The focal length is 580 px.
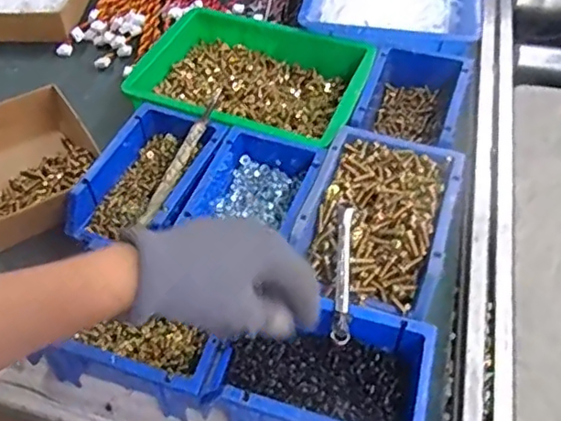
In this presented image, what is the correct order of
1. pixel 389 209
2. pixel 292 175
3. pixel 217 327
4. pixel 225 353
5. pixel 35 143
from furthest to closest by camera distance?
pixel 35 143 → pixel 292 175 → pixel 389 209 → pixel 225 353 → pixel 217 327

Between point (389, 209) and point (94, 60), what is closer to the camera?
point (389, 209)

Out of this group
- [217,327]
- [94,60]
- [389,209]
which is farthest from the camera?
[94,60]

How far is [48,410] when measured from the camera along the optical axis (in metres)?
0.47

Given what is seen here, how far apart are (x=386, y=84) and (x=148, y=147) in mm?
284

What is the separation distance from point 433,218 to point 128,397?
29.5cm

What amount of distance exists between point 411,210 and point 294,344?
15.4 centimetres

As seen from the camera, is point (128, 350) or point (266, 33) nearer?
point (128, 350)

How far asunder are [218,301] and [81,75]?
513 millimetres

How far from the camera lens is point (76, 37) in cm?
78.3

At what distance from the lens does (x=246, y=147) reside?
1.947ft

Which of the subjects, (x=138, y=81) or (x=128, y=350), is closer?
(x=128, y=350)

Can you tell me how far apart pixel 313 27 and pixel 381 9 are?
0.15m

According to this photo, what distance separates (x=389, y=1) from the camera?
0.79 m

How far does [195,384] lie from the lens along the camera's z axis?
0.42m

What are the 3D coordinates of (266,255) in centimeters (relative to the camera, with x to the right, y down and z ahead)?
(-0.9, 2.8, 36.1)

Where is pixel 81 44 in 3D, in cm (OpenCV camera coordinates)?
(-27.4, -22.9, 78.2)

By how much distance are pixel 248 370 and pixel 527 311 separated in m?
0.27

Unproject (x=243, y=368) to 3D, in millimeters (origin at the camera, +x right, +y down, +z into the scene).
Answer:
(-29, 123, 462)

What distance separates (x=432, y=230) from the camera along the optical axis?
19.58 inches

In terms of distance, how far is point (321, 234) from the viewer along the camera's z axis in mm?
519

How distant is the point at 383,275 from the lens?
0.49 m

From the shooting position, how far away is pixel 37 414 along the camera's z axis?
1.532ft
